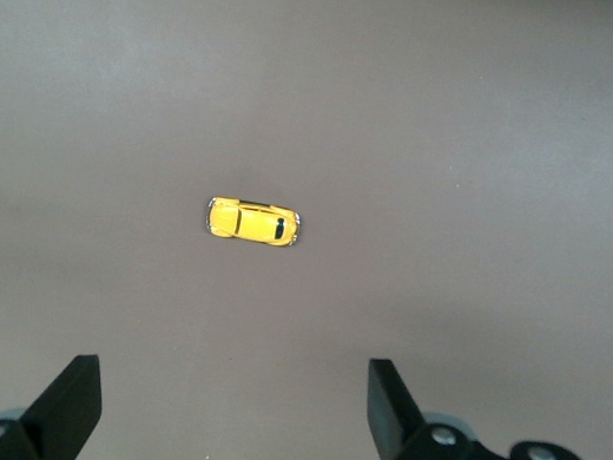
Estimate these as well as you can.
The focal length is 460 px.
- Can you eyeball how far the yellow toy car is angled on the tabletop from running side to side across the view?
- ~8 degrees
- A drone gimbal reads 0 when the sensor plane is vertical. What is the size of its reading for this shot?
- ~80 degrees
